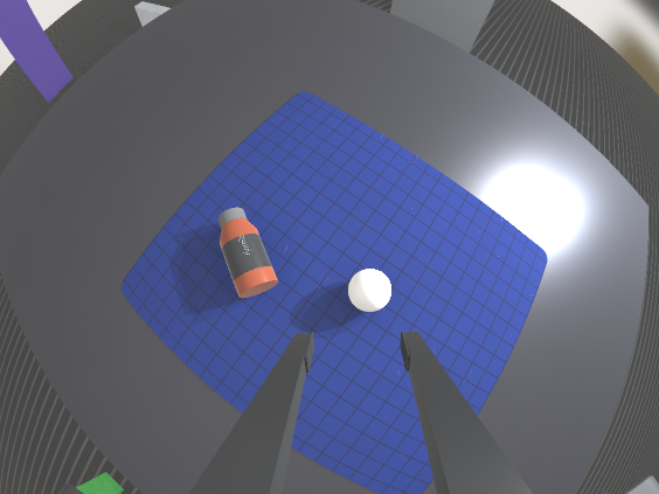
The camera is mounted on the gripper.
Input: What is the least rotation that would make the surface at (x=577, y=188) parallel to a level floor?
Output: 0°
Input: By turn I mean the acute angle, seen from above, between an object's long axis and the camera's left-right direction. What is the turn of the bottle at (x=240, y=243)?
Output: 65°
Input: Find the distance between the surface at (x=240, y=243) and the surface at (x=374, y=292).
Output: 5.3in
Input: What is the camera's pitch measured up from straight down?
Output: 16°
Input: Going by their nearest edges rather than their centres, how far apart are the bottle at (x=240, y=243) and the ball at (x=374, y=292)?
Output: 2.7in
